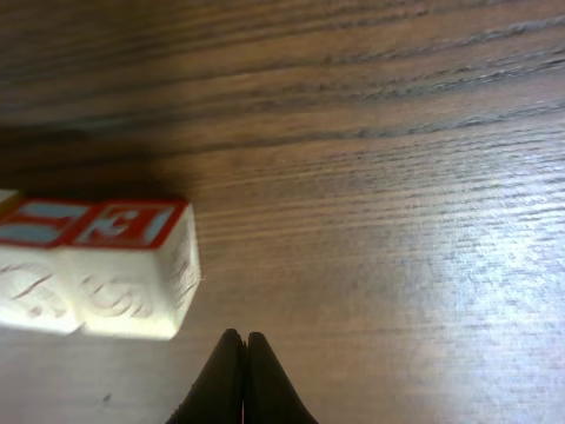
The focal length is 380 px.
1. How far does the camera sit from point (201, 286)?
Somewhere near 13.5 cm.
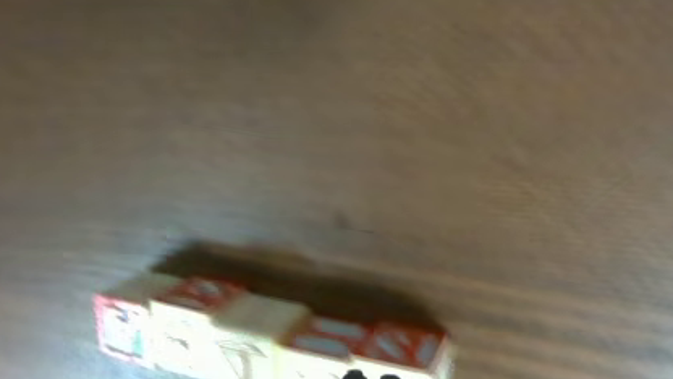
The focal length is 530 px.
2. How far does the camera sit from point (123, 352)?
Somewhere near 23.3 cm.
